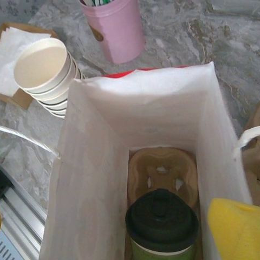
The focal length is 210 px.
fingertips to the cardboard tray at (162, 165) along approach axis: 0.24 meters.
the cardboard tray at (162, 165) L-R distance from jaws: 0.11 meters right.
